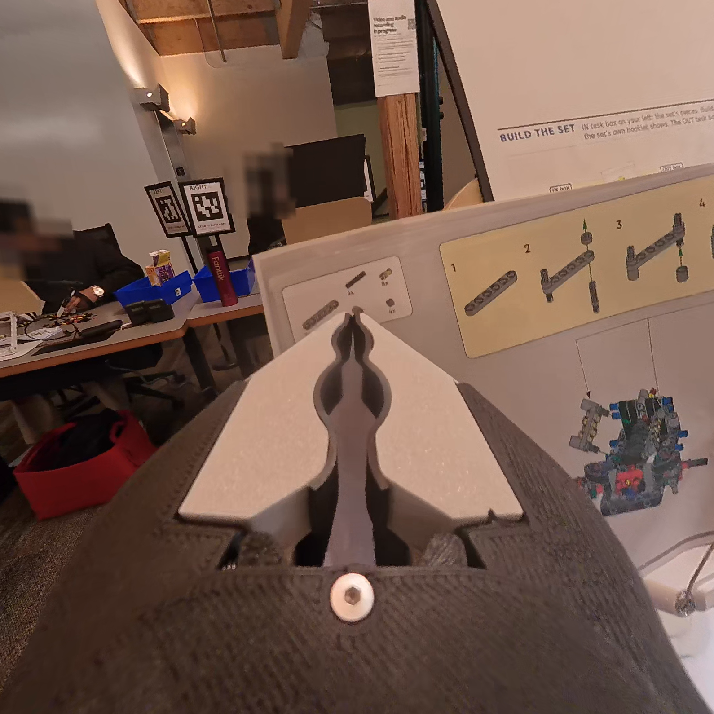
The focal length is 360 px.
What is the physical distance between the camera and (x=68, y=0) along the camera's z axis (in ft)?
9.661

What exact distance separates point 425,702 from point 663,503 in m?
0.209

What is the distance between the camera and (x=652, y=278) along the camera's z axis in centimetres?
17.5

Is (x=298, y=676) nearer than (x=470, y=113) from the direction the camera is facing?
Yes

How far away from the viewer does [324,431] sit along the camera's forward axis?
0.268 ft

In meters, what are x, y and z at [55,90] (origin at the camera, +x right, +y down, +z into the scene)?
(-2.677, -2.375, 3.139)

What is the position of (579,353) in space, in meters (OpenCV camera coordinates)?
(0.106, -0.002, 0.174)

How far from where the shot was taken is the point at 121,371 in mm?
1324

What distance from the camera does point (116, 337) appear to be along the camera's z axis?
51.26 inches

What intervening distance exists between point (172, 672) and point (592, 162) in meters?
0.241

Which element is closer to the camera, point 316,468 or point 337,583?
point 337,583

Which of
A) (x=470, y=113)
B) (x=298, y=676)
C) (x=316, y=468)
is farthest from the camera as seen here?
(x=470, y=113)

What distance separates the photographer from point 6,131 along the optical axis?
318.1cm

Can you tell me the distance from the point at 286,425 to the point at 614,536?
6.5cm

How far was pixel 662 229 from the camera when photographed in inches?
6.75

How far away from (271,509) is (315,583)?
1.7 centimetres

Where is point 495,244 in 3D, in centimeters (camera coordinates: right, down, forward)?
(6.3, -5.2, 16.3)

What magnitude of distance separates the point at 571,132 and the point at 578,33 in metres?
0.058

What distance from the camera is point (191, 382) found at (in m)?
2.450

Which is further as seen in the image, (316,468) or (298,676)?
(316,468)

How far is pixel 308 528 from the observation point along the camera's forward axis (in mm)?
73

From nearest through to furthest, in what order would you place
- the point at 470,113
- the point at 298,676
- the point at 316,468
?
the point at 298,676 < the point at 316,468 < the point at 470,113
